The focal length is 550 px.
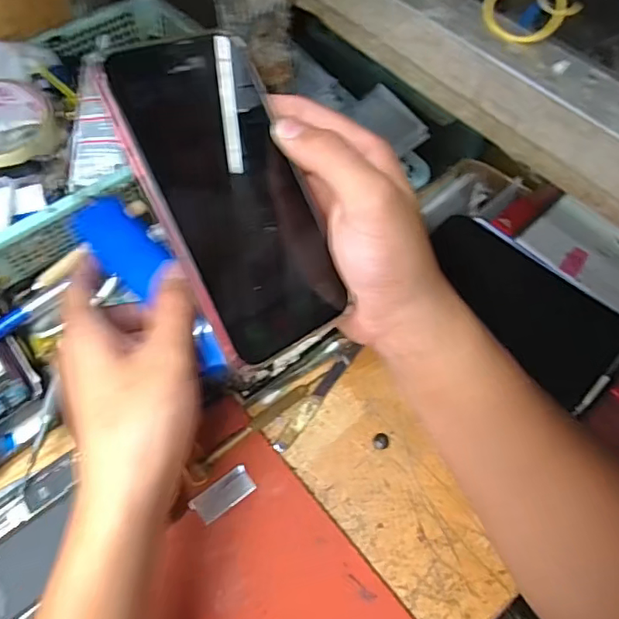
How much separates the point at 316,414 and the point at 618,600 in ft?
0.651

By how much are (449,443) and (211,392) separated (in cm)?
17.1

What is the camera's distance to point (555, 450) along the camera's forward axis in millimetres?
281

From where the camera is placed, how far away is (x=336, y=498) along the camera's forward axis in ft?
1.189

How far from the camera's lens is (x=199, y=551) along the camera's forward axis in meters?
0.343

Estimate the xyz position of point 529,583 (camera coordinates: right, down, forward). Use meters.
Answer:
(0.119, 0.148, 0.304)

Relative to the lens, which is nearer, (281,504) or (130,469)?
(130,469)

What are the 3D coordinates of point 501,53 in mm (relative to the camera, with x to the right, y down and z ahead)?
(78, -104, 220)

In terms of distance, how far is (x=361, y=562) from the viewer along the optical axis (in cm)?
34.1

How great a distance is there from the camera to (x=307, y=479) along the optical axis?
36.8cm

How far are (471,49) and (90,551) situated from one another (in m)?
0.268

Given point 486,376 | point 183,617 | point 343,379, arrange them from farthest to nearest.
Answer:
point 343,379 → point 183,617 → point 486,376

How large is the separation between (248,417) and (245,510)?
6.2cm

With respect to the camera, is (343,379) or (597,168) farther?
(343,379)

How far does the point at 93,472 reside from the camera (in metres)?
0.257

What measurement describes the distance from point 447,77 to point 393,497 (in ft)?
0.834

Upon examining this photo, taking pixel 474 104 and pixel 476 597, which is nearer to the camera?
pixel 474 104

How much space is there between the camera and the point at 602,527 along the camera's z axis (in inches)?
10.83

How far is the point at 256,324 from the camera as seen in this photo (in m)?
0.250

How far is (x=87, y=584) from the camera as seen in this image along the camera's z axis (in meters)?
0.238

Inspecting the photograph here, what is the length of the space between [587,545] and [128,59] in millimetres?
316

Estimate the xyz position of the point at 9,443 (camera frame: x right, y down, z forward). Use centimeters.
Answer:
(-20.6, 9.2, 38.5)

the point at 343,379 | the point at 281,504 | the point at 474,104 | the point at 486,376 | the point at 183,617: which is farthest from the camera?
the point at 343,379
